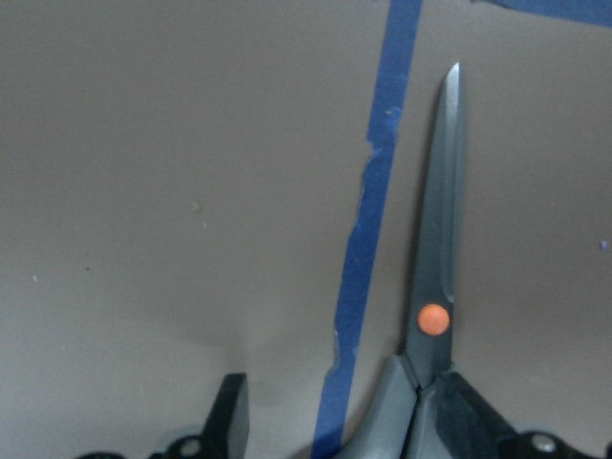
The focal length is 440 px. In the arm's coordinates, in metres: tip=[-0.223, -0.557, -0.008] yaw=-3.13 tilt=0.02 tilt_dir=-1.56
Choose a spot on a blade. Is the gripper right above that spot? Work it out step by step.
Blade: pixel (427, 353)
Where the gripper would land: (341, 391)
Offset right in the picture ≈ 0.029 m
Offset up in the picture ≈ 0.017 m
Picture right, in the arm's axes = (cos(yaw), sin(yaw)) = (cos(-3.13), sin(-3.13)) = (-1.000, -0.012)
Picture up, in the arm's axes = (-sin(yaw), cos(yaw)) = (0.012, -1.000)
Move = offset right × picture right + offset up × picture up = 0.029 × (-1.000, -0.012) + 0.017 × (0.012, -1.000) = (-0.029, -0.017) m
Target = tip + move = (-0.223, -0.557) + (-0.029, -0.017) = (-0.252, -0.574) m
Length of the move = √((-0.029)² + (-0.017)²) = 0.034 m
Lined up (within 0.02 m)? 0.034 ≥ 0.02, so no
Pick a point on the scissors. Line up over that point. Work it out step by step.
Scissors: pixel (426, 415)
Where the gripper would land: (341, 391)
Offset right in the picture ≈ 0.028 m
Offset up in the picture ≈ -0.004 m
Picture right, in the arm's axes = (cos(yaw), sin(yaw)) = (cos(-3.13), sin(-3.13)) = (-1.000, -0.012)
Picture up, in the arm's axes = (-sin(yaw), cos(yaw)) = (0.012, -1.000)
Move = offset right × picture right + offset up × picture up = 0.028 × (-1.000, -0.012) + (-0.004) × (0.012, -1.000) = (-0.028, 0.004) m
Target = tip + move = (-0.223, -0.557) + (-0.028, 0.004) = (-0.251, -0.553) m
Length of the move = √((-0.028)² + 0.004²) = 0.028 m
Lined up before the move (within 0.02 m)? 0.028 ≥ 0.02, so no
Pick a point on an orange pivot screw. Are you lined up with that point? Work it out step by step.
Orange pivot screw: pixel (434, 319)
Where the gripper would land: (341, 391)
Offset right in the picture ≈ 0.031 m
Offset up in the picture ≈ 0.029 m
Picture right, in the arm's axes = (cos(yaw), sin(yaw)) = (cos(-3.13), sin(-3.13)) = (-1.000, -0.012)
Picture up, in the arm's axes = (-sin(yaw), cos(yaw)) = (0.012, -1.000)
Move = offset right × picture right + offset up × picture up = 0.031 × (-1.000, -0.012) + 0.029 × (0.012, -1.000) = (-0.031, -0.029) m
Target = tip + move = (-0.223, -0.557) + (-0.031, -0.029) = (-0.254, -0.586) m
Length of the move = √((-0.031)² + (-0.029)²) = 0.042 m
Lined up (within 0.02 m)? 0.042 ≥ 0.02, so no
